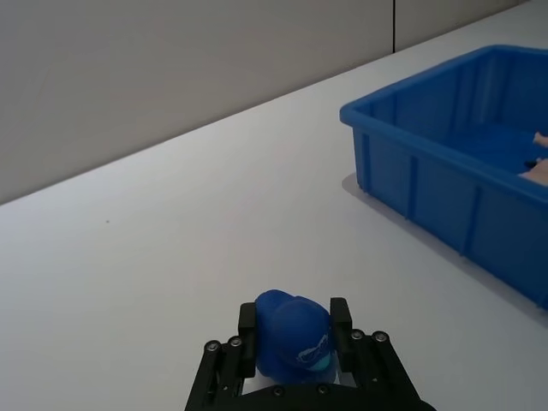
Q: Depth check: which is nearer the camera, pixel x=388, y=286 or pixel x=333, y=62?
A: Comparing pixel x=388, y=286 and pixel x=333, y=62, the smaller distance from the camera belongs to pixel x=388, y=286.
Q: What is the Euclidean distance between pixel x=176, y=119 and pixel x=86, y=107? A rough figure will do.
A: As the crow flies, pixel x=176, y=119 to pixel x=86, y=107 is 10cm.
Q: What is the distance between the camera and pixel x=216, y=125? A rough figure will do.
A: Judging by eye, pixel x=216, y=125 is 44cm from the camera.
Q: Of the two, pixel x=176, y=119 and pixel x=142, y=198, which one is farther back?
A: Between pixel x=176, y=119 and pixel x=142, y=198, the more distant from the lens is pixel x=176, y=119.
